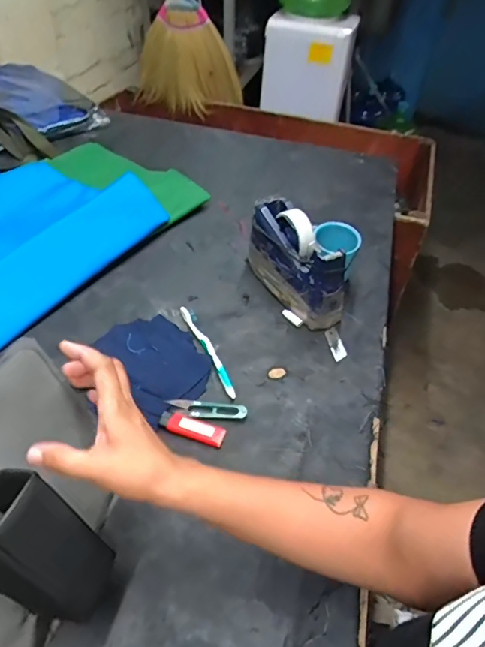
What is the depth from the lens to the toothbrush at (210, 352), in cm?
63.3
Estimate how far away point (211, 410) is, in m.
0.56
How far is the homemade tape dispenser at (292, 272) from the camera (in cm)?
69.6
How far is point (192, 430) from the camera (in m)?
0.54
